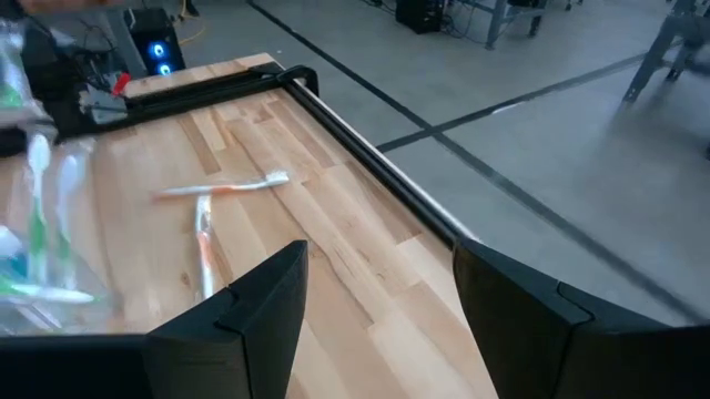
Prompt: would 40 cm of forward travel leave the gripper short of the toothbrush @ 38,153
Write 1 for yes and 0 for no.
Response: 0

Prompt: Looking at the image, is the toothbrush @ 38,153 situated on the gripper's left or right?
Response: left

